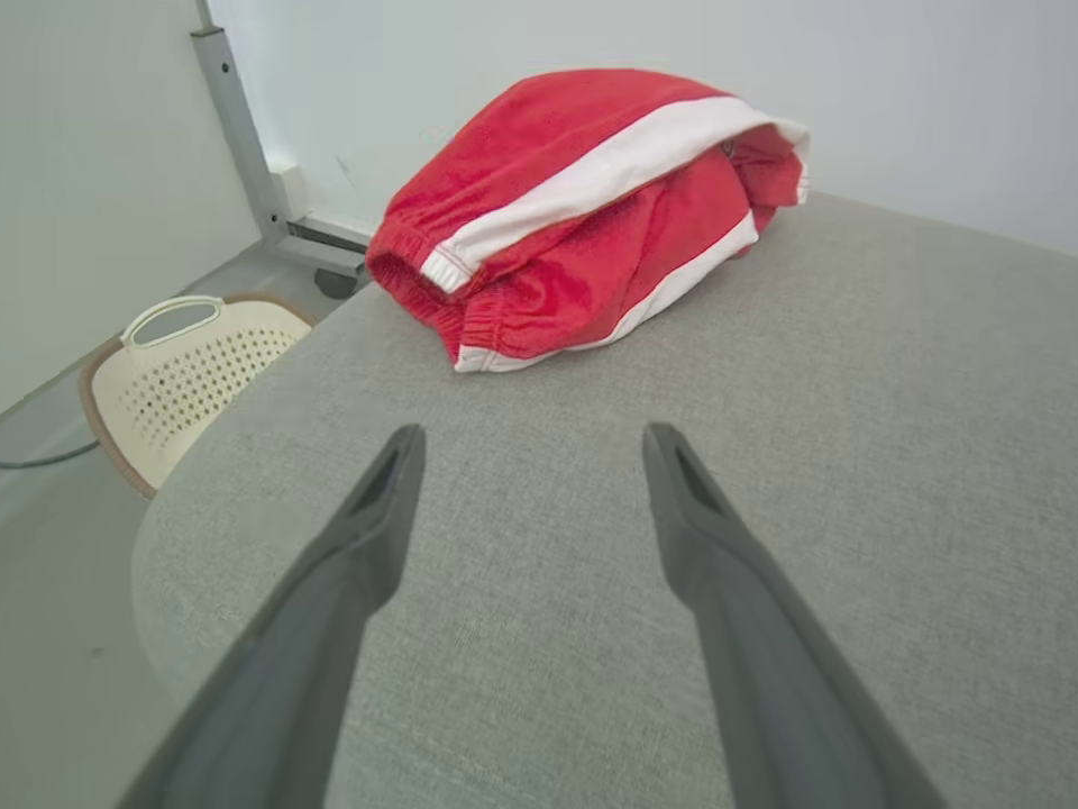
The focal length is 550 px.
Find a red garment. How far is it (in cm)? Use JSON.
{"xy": [619, 175], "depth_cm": 26.3}
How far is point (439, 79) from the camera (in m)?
0.70
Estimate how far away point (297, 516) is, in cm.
24.8
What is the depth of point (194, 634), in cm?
23.8
